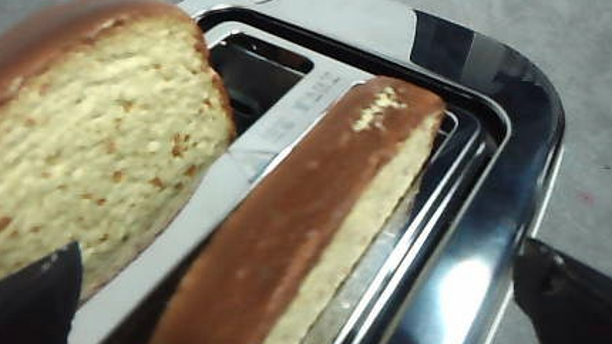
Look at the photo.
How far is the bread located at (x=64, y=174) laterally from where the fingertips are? 6.0 centimeters to the left.
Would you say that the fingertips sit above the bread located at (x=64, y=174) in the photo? No.
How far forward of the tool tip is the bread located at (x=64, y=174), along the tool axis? Approximately 3.6 centimeters.
